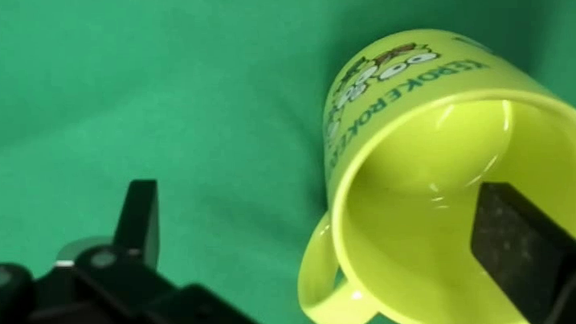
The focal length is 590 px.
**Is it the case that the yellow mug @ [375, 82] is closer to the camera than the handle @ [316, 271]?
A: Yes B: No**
A

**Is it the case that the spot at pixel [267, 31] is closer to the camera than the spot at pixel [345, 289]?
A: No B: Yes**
A

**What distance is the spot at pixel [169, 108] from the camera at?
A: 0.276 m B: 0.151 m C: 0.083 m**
A

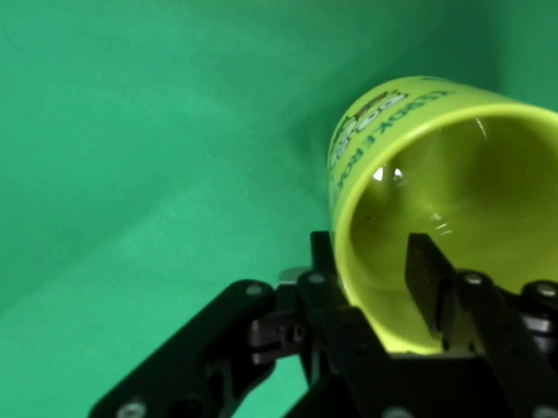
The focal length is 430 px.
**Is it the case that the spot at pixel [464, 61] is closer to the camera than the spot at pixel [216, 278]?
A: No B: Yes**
B

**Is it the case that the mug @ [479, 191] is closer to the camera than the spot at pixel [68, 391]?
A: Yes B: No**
A

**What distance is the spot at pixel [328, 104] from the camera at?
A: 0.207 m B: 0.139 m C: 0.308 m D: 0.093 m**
A

